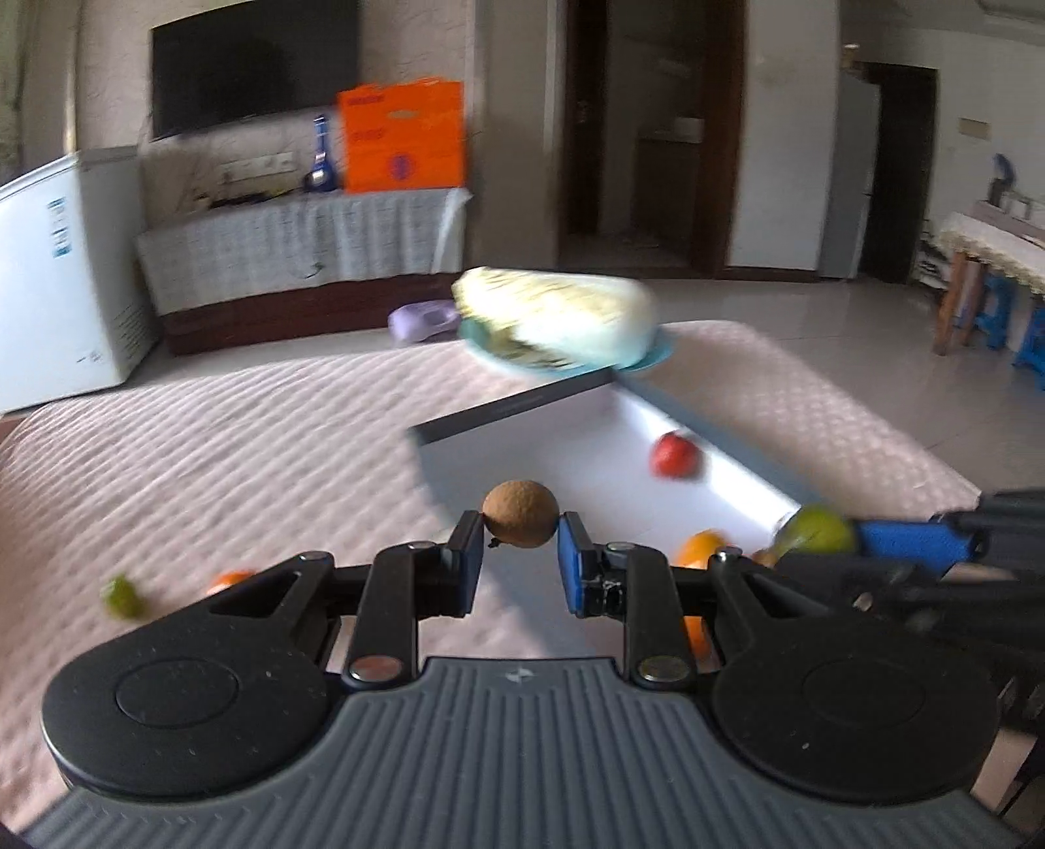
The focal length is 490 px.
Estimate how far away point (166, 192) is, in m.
1.53
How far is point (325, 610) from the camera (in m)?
0.08
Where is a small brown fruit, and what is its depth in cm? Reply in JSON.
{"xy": [520, 511], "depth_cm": 15.2}
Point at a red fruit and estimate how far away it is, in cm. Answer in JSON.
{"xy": [676, 458], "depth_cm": 31.6}
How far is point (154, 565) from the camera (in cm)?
23.6
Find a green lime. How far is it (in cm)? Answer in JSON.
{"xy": [814, 529], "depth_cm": 13.8}
